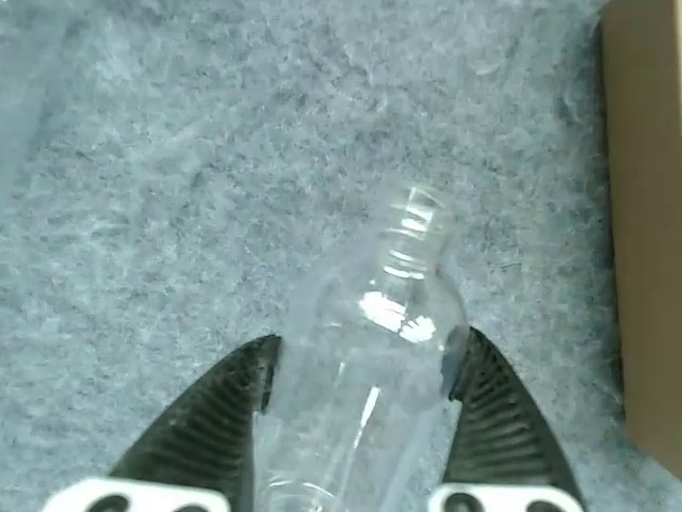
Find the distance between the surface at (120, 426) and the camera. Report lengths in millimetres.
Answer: 175 mm
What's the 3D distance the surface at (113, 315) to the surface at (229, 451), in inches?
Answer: 4.2 in
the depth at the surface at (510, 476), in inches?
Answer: 3.2 in
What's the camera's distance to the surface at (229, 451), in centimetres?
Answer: 8.4 cm
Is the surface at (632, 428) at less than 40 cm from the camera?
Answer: yes
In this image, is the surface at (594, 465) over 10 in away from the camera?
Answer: no
